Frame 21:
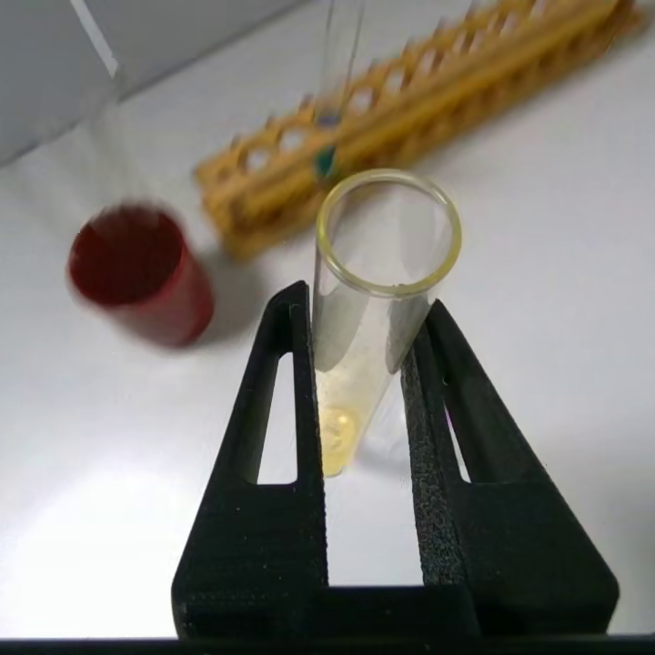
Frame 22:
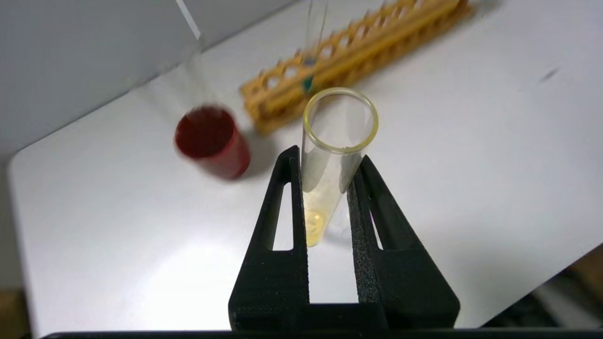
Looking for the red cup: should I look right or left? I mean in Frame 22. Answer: left
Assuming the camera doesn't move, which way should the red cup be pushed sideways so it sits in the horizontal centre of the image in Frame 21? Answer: right
